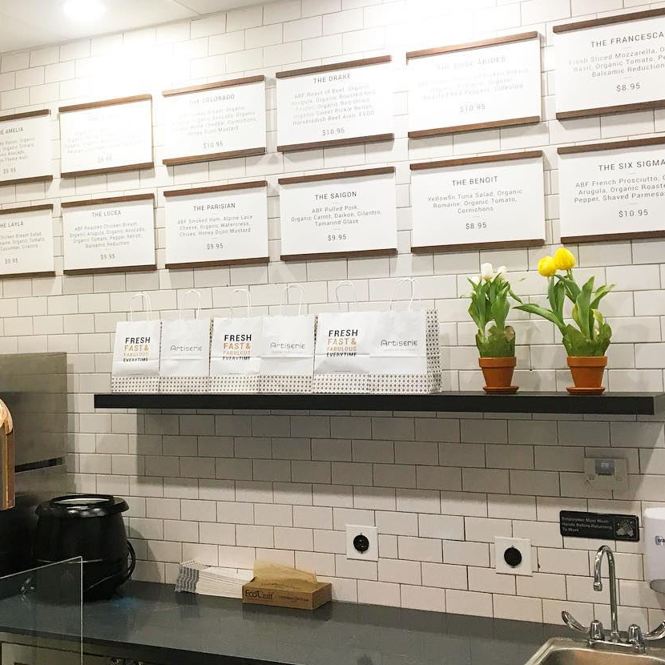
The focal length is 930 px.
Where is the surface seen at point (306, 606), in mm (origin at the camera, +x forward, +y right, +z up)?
(3165, -88, -923)

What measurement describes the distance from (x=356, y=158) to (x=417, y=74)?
0.36 m

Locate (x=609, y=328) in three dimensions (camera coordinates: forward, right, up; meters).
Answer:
(2.73, 0.80, 0.01)

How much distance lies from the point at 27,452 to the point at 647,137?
2462 millimetres

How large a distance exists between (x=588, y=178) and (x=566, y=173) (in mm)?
70

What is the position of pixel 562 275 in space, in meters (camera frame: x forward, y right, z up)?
(2.96, 0.73, 0.18)

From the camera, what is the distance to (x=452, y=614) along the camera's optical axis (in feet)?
10.1

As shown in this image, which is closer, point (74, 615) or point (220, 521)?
point (74, 615)

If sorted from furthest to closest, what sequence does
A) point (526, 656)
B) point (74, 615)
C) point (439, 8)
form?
point (439, 8), point (526, 656), point (74, 615)

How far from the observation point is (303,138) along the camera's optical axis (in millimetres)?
3365

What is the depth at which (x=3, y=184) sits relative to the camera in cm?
394

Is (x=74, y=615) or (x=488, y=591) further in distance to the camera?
(x=488, y=591)

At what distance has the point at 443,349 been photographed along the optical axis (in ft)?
10.3

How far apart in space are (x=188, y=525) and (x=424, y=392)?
1.19 metres

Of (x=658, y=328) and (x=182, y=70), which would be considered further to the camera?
(x=182, y=70)

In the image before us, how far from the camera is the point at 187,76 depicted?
3.58 m

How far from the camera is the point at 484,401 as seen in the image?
279cm

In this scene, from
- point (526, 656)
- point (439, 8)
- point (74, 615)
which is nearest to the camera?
point (74, 615)

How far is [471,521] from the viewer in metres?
3.09

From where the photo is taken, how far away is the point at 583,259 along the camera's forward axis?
116 inches

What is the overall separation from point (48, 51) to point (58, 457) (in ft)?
5.51

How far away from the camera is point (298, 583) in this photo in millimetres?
3219

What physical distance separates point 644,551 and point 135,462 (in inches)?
74.4
